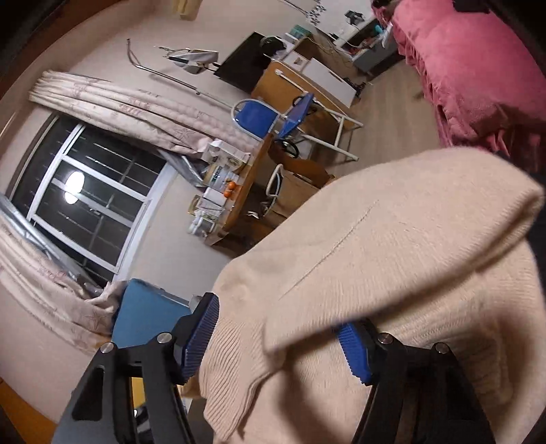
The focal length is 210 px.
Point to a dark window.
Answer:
(89, 198)

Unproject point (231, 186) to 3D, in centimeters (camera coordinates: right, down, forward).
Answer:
(-20.2, -25.0, 100.6)

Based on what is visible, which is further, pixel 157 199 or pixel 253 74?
pixel 253 74

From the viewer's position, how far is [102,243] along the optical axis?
106.5 cm

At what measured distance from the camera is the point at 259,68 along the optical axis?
1470mm

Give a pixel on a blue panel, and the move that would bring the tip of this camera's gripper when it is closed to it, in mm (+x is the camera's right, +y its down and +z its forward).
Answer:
[147, 314], offset (-613, 335, 718)

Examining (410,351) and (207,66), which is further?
(207,66)

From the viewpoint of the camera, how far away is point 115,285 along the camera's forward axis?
0.846 metres

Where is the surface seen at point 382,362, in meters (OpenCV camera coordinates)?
(0.042, 0.048, 0.063)

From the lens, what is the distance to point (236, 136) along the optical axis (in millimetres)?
1158

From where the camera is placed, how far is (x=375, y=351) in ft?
0.226

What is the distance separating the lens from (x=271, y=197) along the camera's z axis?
3.096 feet

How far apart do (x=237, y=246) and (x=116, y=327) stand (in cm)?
86.5

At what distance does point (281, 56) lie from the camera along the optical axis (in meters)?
1.145

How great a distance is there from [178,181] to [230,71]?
111.9cm

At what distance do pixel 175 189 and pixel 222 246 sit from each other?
1.597 ft

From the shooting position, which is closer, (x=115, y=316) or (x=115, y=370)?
(x=115, y=370)

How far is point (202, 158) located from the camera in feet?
3.625

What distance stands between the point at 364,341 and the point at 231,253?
4.156 ft
